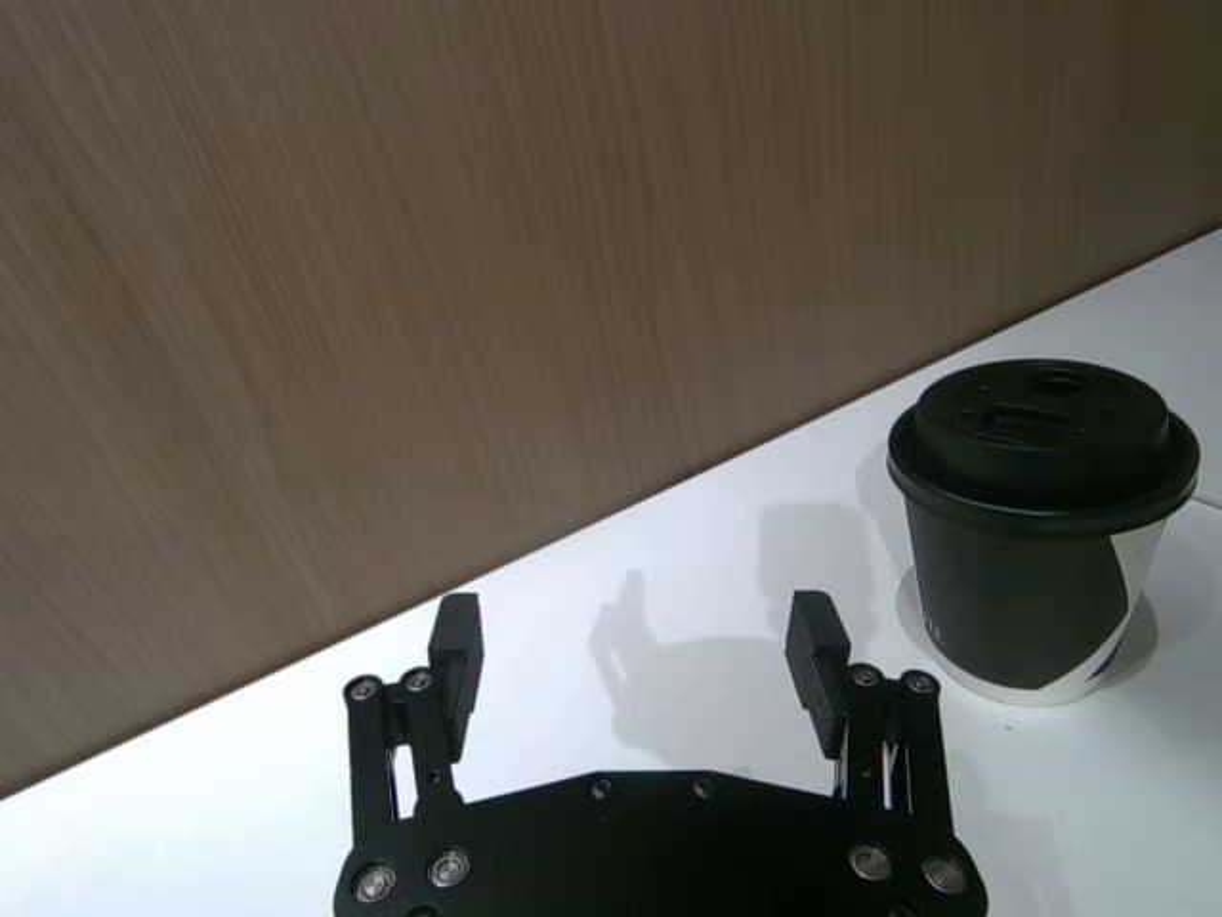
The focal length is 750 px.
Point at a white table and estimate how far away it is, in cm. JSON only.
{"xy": [210, 812], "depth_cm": 30.7}
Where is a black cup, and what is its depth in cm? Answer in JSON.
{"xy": [1039, 528], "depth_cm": 21.6}
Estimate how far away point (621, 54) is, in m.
0.344
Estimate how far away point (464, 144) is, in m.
0.328
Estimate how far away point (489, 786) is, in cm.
28.9
